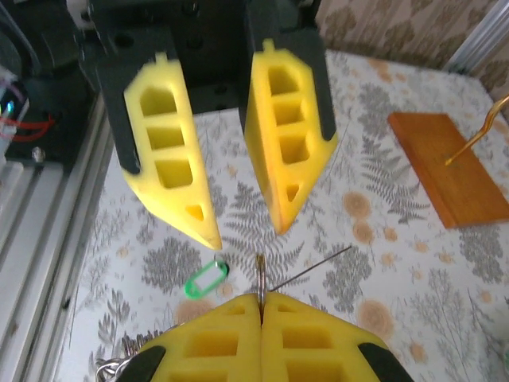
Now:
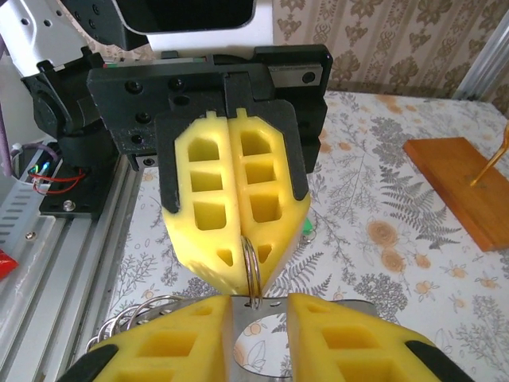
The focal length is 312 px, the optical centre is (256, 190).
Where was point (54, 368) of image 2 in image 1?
[28, 318]
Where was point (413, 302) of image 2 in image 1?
[377, 272]
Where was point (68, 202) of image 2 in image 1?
[37, 149]
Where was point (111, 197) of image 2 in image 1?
[85, 148]
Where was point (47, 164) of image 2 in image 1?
[11, 105]
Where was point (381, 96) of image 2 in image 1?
[373, 61]
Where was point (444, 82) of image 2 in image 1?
[438, 52]
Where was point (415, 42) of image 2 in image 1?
[416, 5]
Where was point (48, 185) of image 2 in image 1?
[14, 130]
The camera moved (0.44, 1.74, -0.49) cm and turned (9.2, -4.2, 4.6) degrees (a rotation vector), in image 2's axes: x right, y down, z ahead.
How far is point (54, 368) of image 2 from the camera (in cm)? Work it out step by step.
In image 1: (28, 318)
Lens distortion: small
Without the rotation = (28, 318) rotated by (-9.2, 4.2, -4.6) degrees = (57, 391)
Disparity in y = 391 − 368 = 23 px
Pixels from centre = 391 − 190 = 201 px
Depth = (focal length × move down − pixels from centre × move ahead) ÷ disparity = (312 × 1.74 − 201 × (-0.49)) ÷ 23 = (542.88 − (-98.49)) ÷ 23 = 641.37 ÷ 23 = 27.9 cm
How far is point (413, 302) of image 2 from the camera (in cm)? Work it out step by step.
In image 1: (377, 272)
Lens distortion: small
Without the rotation = (377, 272) rotated by (-9.2, 4.2, -4.6) degrees = (421, 320)
Disparity in y = 320 − 302 = 18 px
Pixels from centre = 320 − 190 = 130 px
Depth = (focal length × move down − pixels from centre × move ahead) ÷ disparity = (312 × 1.74 − 130 × (-0.49)) ÷ 18 = (542.88 − (-63.7)) ÷ 18 = 606.58 ÷ 18 = 33.7 cm
